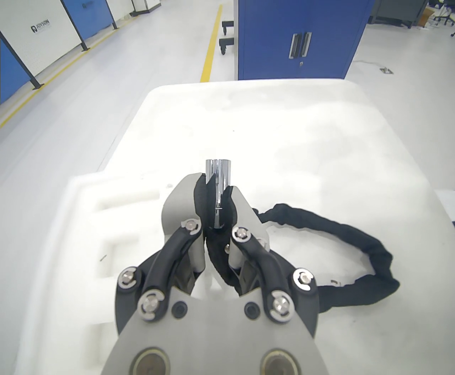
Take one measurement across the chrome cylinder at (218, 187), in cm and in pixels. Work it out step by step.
True size ≈ 5.0 cm
Opposite edges: (218, 158), (218, 228)
Size in the image = 228 − 158 = 70 px
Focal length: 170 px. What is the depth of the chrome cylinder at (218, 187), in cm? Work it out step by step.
Distance from the camera = focal length × true size / size in the image = 170 × 5.0 / 70 = 12.1 cm
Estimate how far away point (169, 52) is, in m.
2.35
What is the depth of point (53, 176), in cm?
120.8
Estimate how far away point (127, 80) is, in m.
1.97
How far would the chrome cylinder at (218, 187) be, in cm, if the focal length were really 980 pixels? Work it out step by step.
Distance from the camera = focal length × true size / size in the image = 980 × 5.0 / 70 = 70.0 cm
